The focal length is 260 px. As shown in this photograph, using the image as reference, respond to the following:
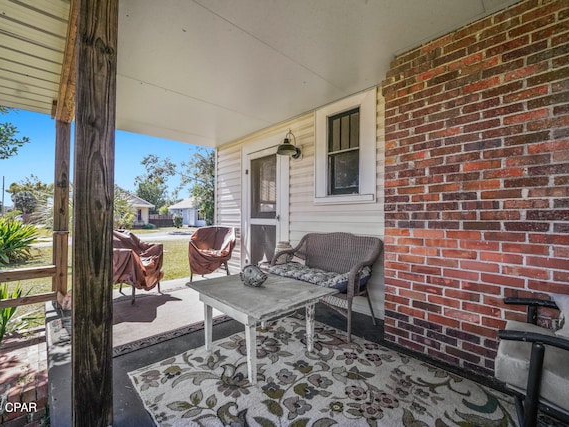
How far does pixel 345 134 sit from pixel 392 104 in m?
0.96

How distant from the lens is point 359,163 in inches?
122

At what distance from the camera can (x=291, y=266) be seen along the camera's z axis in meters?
3.17

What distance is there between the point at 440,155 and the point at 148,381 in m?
2.74

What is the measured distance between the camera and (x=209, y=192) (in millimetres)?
10138

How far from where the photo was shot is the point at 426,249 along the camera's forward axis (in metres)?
2.15

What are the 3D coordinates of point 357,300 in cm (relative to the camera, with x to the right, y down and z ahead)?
(87, 104, 311)

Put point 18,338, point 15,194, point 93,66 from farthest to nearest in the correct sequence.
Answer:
point 15,194 > point 18,338 > point 93,66

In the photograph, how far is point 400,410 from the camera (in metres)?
1.52

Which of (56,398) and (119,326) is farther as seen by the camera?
(119,326)

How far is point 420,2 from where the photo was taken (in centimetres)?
174

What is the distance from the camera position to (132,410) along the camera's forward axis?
1.56 metres

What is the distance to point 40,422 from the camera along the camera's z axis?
5.11ft

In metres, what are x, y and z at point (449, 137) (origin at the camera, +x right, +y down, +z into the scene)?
(1.29, -0.59, 2.03)

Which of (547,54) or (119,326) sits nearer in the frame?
(547,54)

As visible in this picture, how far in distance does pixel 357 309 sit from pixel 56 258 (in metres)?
3.83

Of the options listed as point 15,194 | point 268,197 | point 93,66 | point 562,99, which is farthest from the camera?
point 15,194

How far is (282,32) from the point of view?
203 cm

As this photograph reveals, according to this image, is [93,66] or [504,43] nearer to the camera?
[93,66]

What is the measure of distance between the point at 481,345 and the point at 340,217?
185 centimetres

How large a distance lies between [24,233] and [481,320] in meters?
8.40

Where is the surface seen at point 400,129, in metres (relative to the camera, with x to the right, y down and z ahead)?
(1.04, -0.75, 2.33)

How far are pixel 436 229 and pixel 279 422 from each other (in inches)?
68.8
